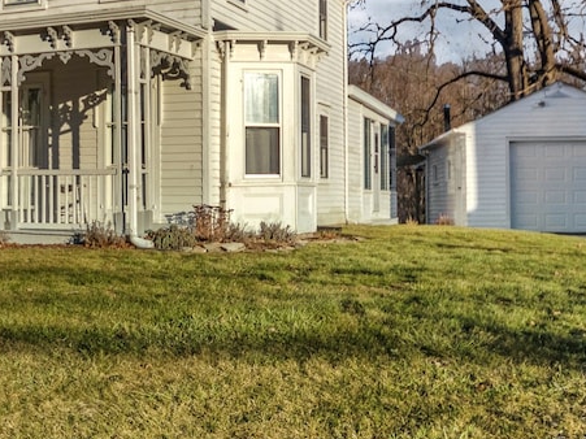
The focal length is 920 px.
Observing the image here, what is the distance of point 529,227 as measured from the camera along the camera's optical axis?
894 inches

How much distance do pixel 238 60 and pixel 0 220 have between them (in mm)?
4239

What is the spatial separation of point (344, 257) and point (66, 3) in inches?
260

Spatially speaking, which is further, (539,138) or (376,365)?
(539,138)

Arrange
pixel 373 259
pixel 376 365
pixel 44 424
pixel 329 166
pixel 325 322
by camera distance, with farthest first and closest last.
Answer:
pixel 329 166 → pixel 373 259 → pixel 325 322 → pixel 376 365 → pixel 44 424

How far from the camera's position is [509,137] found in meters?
22.7

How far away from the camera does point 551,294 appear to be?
7.96 m

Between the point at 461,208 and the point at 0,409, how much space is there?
773 inches

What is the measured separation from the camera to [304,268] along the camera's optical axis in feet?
31.2

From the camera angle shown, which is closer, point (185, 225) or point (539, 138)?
point (185, 225)

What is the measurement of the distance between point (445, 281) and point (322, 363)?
3567mm

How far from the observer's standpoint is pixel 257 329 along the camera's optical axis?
604cm

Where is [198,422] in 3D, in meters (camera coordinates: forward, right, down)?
(4.24, -0.44, 0.91)

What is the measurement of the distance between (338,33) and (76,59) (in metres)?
8.29

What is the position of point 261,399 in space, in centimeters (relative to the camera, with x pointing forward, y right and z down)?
(456, -16, 86)

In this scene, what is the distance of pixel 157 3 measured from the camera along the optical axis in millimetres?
13618

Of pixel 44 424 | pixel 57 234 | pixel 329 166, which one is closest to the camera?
pixel 44 424

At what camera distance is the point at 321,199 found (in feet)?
56.6

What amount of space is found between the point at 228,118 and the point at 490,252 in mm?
4046

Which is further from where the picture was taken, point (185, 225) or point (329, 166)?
point (329, 166)

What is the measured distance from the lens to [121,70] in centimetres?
1193

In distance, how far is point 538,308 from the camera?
7.12m

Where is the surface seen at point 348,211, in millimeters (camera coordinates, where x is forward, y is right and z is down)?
(19474, 1086, -198)
